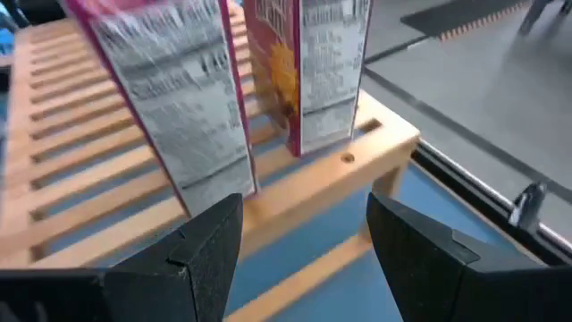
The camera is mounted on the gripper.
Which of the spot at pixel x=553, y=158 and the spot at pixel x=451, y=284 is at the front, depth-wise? the spot at pixel x=451, y=284
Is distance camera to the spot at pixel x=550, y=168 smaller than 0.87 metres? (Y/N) N
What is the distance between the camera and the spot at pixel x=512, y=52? 2.42 metres
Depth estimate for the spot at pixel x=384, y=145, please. 0.20 metres
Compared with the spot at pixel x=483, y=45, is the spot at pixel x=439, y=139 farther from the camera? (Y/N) N
